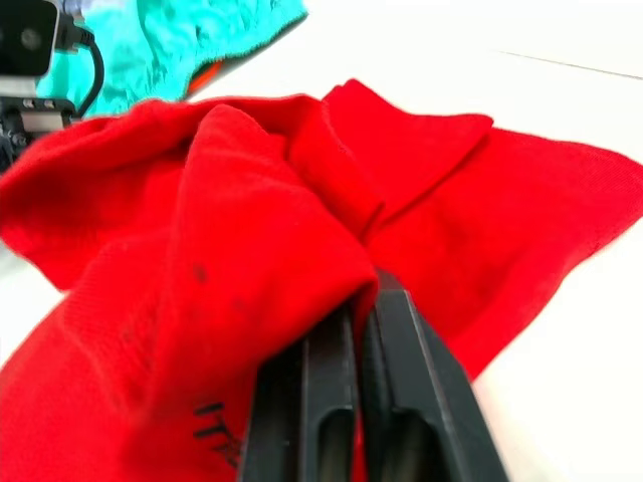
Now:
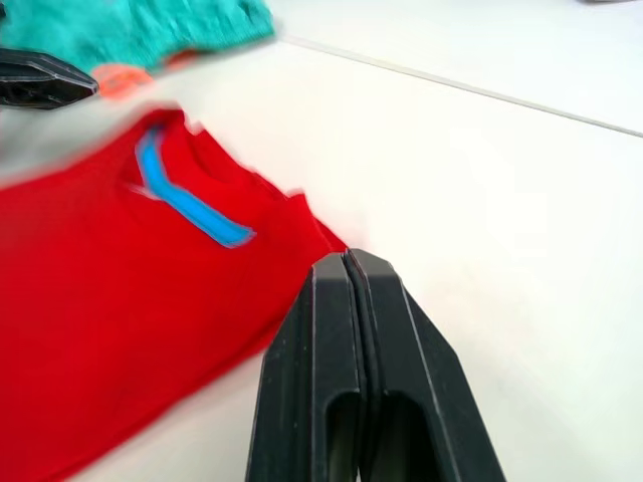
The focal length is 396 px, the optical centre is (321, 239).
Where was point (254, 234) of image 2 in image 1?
hidden
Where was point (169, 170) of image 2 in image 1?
hidden
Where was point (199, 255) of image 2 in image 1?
hidden
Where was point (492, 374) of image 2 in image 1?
out of view
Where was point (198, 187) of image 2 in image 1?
hidden
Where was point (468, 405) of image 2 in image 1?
on the gripper
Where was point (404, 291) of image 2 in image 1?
on the gripper
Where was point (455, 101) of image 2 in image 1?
[580, 75]
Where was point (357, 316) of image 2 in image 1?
on the gripper
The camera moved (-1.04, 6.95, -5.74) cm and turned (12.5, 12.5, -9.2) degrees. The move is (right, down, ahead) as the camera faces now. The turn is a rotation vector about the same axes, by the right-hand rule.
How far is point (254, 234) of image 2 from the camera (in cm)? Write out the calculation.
Same point in image 1: hidden, so can't triangulate
Estimated depth: about 16.4 cm
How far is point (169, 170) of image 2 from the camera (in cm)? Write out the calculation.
Same point in image 1: hidden, so can't triangulate
Estimated depth: about 20.4 cm
